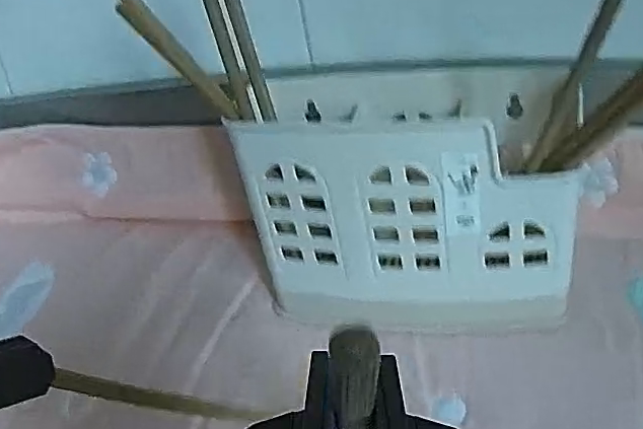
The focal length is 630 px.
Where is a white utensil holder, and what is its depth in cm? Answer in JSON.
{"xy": [382, 224], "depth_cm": 34.5}
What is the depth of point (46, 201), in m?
0.561
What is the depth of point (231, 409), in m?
0.348
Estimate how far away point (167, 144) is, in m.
0.502
